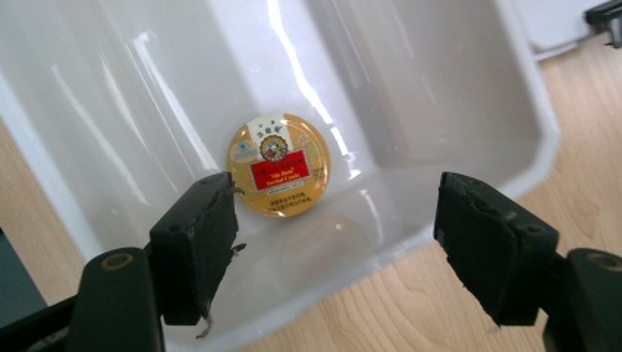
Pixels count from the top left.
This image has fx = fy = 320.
the tin width across: 6.8 cm
measured depth of the tin: 21.5 cm
